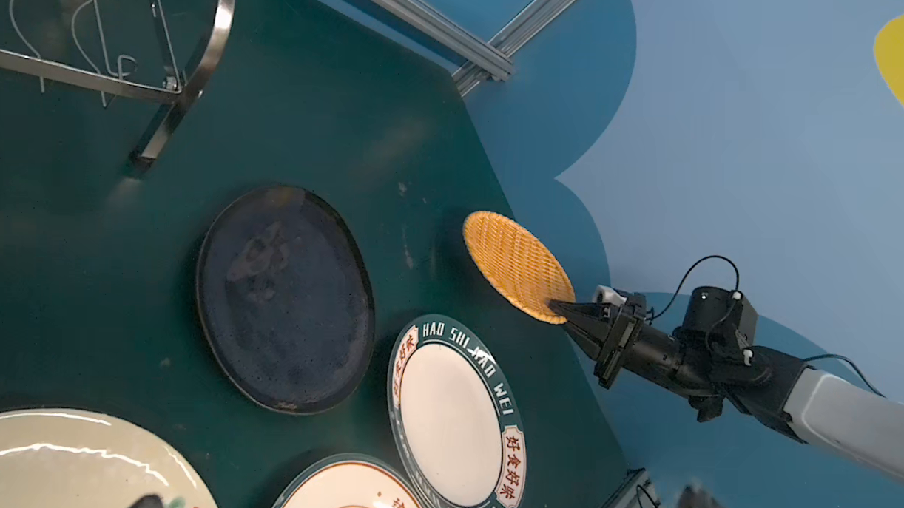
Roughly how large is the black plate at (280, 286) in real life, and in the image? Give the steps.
True size ≈ 17.5 cm
Edge pixels: (248, 193), (321, 411)
Size in pixels = √((321 - 248)² + (411 - 193)²) = 230 px
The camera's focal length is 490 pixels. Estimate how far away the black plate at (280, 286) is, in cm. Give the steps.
Distance from the camera = focal length · true size / size in pixels = 490 · 17.5 / 230 = 37.3 cm
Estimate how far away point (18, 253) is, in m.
0.289
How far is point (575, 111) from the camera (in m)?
0.888
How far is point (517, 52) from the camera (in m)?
0.962
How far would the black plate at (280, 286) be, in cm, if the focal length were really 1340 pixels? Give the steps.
Distance from the camera = focal length · true size / size in pixels = 1340 · 17.5 / 230 = 102.0 cm
